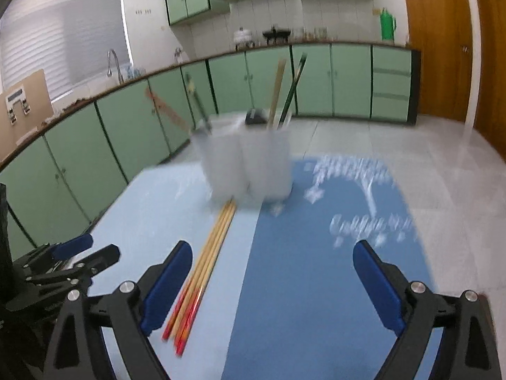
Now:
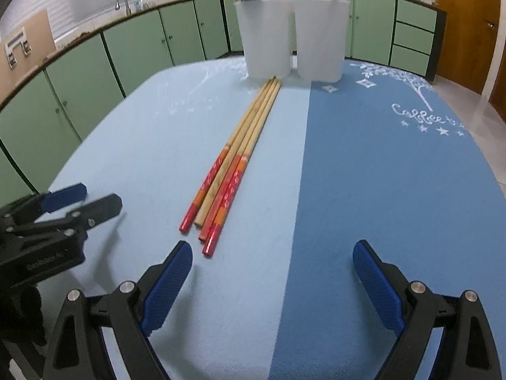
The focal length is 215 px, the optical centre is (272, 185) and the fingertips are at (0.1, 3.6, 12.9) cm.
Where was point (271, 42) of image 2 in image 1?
[224, 169]
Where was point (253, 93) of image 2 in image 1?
[214, 218]
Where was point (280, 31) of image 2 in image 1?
[231, 159]
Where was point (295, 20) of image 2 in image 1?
[243, 152]
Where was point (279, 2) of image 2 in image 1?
[228, 137]
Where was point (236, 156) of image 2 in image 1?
[194, 290]
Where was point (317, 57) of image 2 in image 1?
[265, 179]
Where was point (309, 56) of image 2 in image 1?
[258, 179]
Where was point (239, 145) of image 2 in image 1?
[197, 280]
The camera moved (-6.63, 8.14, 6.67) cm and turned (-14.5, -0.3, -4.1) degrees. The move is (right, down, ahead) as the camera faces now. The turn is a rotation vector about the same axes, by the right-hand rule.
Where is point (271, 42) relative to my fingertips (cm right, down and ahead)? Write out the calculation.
Same point in image 1: (224, 169)
Lens distortion: too large to triangulate
Depth ≈ 24.2 cm
Right of the camera ≈ -0.2 cm
Down from the camera ≈ -19.2 cm
From the fingertips = (right, down, depth) − fingertips = (-0.2, -19.2, 24.2) − (0.1, 3.6, 12.9) = (-0.3, -22.8, 11.3) cm
Would the fingertips close on that exact spot? no
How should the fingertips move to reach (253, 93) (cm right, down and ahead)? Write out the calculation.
Same point in image 1: (214, 218)
Lens distortion: too large to triangulate
Depth ≈ 25.8 cm
Right of the camera ≈ -2.4 cm
Down from the camera ≈ -11.8 cm
From the fingertips = (right, down, depth) − fingertips = (-2.4, -11.8, 25.8) − (0.1, 3.6, 12.9) = (-2.5, -15.4, 12.9) cm
Would the fingertips close on that exact spot? no
